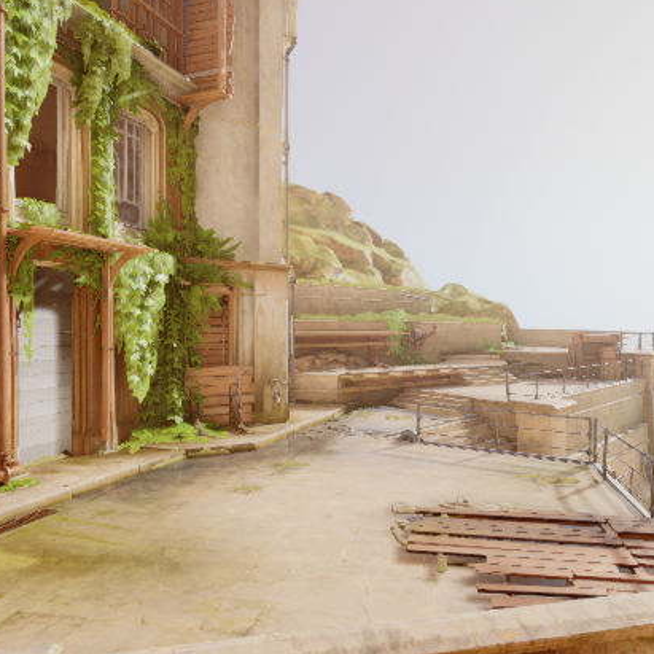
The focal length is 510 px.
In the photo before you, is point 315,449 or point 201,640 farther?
point 315,449

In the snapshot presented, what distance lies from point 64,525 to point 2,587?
181cm

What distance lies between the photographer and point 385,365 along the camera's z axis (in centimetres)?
2062

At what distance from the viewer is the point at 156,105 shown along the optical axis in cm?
1337

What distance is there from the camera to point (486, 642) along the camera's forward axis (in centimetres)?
279

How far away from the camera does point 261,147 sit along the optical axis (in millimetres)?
14848

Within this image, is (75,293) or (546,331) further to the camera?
(546,331)

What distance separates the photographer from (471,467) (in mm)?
10391

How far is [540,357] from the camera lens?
23138mm

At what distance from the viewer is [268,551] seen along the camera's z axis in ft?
22.2

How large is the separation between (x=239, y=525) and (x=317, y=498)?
1.55m

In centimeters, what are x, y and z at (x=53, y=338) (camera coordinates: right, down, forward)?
(-545, 24, 1107)

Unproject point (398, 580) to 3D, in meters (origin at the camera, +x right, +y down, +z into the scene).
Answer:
(0.86, 2.96, 5.83)

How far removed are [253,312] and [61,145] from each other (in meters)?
5.85

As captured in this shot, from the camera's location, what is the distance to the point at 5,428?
9.33 metres

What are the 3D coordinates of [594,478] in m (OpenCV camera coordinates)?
(5.21, 2.94, 9.27)

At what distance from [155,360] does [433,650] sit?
11232 mm

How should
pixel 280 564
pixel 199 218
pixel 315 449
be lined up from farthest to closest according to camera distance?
1. pixel 199 218
2. pixel 315 449
3. pixel 280 564

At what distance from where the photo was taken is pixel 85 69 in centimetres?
1119

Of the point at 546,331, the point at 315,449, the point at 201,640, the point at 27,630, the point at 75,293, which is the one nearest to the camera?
the point at 201,640

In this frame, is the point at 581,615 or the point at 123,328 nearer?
the point at 581,615

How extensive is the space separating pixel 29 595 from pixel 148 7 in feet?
41.0

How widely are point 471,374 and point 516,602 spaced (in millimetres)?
16169
